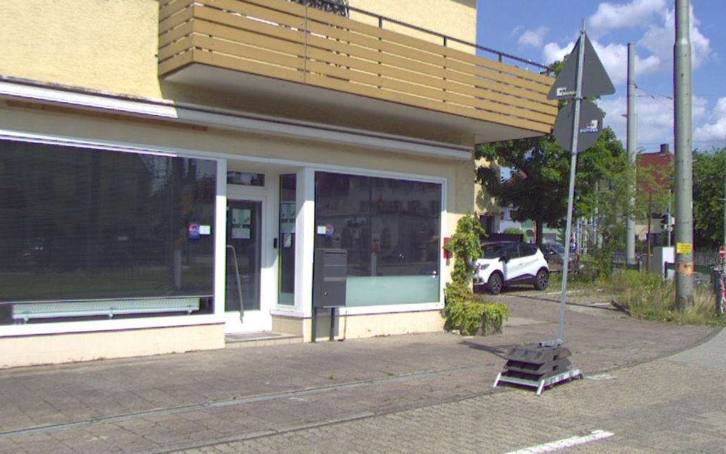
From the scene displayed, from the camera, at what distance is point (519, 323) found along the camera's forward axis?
1357cm

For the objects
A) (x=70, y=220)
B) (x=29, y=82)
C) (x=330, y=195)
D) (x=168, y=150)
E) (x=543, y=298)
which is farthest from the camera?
(x=543, y=298)

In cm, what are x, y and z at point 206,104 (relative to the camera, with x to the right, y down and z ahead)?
(-209, -157, 950)

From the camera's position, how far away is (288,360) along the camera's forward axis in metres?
8.69

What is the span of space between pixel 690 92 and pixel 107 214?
11716mm

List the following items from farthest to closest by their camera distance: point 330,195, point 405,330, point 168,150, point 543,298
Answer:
point 543,298
point 405,330
point 330,195
point 168,150

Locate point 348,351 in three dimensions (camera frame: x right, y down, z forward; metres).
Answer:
(-0.19, 1.62, 9.50)

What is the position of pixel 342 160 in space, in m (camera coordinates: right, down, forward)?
(-0.31, -0.97, 10.90)

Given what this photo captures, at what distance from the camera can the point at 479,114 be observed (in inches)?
447

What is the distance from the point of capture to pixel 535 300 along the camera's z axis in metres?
18.7

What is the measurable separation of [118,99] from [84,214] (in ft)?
4.50

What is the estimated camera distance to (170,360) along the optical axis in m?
8.55

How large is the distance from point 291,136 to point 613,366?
534 centimetres

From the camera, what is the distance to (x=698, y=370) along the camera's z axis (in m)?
8.56

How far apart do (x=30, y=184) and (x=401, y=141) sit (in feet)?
18.0

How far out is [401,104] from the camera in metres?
10.6

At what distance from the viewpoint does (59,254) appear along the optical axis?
8351 millimetres

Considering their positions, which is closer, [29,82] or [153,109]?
[29,82]

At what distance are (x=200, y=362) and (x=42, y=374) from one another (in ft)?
5.59

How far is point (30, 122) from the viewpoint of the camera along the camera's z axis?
810 cm

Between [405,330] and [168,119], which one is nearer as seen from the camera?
[168,119]

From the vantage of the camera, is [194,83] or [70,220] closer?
[70,220]

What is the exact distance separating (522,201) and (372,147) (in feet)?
55.7
